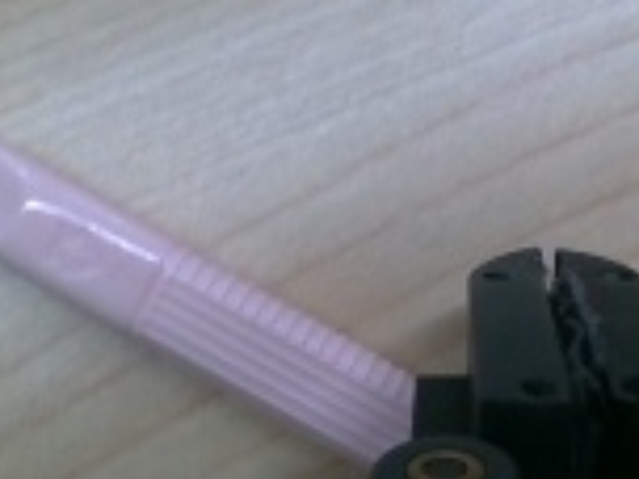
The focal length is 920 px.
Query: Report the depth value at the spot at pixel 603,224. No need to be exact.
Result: 11 cm
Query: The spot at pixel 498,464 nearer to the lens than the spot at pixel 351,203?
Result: yes
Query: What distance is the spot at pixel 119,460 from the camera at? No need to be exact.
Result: 11 cm
